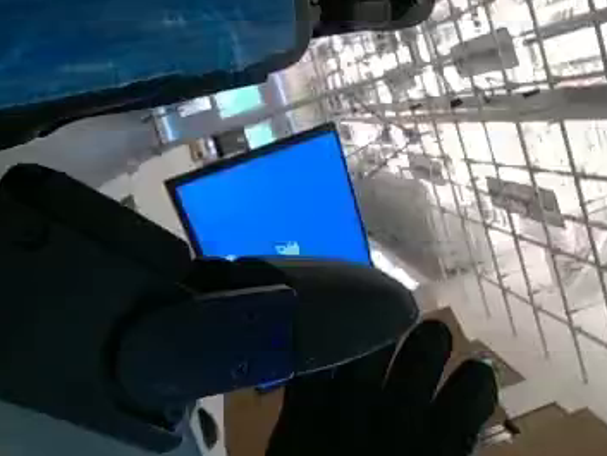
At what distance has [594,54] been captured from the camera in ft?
11.88

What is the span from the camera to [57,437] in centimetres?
111.0

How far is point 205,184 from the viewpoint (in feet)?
4.43

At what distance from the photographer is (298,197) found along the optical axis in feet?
4.61

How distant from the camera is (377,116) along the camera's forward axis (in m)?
6.03

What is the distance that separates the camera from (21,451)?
3.655 feet

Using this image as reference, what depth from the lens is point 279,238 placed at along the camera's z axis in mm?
1428

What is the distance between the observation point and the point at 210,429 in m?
1.55

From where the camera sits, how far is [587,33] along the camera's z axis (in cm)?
360.6
